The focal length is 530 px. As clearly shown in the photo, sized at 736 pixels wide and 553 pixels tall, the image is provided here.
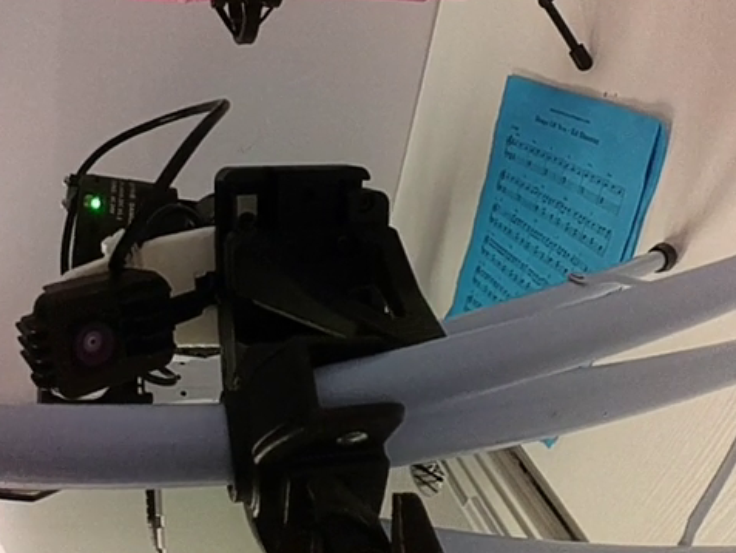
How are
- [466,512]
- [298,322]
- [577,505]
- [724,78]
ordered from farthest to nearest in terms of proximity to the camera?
[466,512]
[577,505]
[724,78]
[298,322]

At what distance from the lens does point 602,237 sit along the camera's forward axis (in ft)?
1.308

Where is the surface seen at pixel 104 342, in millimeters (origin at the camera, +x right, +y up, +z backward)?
(-88, -23, -162)

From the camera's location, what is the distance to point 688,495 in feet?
1.015

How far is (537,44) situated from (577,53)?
3.22 inches

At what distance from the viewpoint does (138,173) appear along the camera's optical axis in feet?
2.040

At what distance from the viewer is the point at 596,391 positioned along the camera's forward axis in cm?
13.7

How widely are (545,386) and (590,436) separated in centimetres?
33.2

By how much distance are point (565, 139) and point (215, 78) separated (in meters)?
0.417

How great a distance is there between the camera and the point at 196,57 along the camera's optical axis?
1.905 feet

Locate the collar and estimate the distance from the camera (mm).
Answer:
(321, 450), 96 mm

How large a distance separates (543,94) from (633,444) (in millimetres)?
315

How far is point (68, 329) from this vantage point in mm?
152

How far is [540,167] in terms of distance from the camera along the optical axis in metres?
0.471

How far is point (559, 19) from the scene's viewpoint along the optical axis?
1.260 feet

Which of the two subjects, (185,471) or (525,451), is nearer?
(185,471)

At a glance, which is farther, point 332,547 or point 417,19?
point 417,19

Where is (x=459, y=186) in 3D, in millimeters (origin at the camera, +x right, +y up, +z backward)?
(107, 105, -609)
